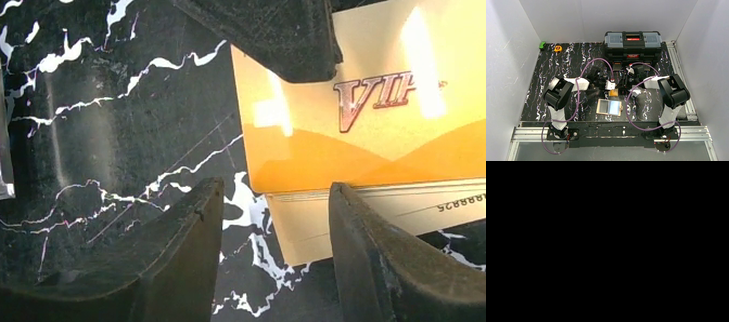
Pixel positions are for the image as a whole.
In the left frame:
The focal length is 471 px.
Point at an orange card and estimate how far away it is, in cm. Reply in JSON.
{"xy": [395, 127], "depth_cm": 13.9}
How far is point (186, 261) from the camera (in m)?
0.09
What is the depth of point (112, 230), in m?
0.20
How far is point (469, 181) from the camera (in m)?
0.13
